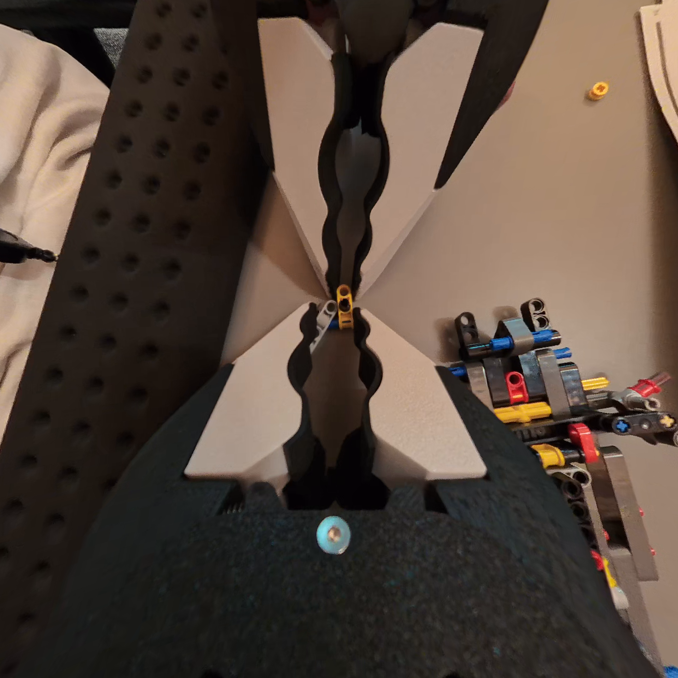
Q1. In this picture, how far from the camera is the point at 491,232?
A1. Around 15.5 cm

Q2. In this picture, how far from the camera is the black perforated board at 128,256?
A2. Around 14.8 cm

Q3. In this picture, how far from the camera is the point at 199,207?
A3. Around 14.8 cm

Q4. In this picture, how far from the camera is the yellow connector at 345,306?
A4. Around 15.3 cm

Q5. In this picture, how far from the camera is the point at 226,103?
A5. Around 15.3 cm

